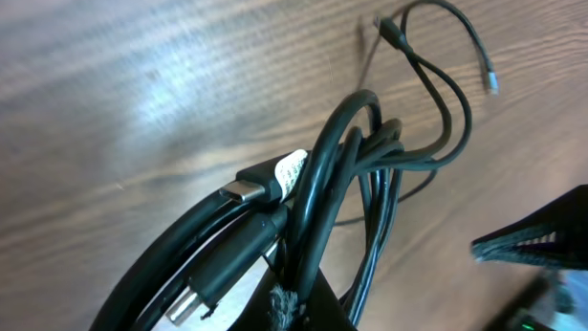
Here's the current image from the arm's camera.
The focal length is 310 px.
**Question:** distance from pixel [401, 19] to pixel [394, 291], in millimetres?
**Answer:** 282 millimetres

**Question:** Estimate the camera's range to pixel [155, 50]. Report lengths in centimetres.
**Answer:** 19.9 centimetres

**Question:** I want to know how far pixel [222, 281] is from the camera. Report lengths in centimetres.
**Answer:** 7.3 centimetres

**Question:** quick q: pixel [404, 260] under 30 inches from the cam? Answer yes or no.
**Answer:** yes

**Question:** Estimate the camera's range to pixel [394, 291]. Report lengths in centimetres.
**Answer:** 33.8 centimetres

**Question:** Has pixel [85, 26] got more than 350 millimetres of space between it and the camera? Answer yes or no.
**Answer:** no

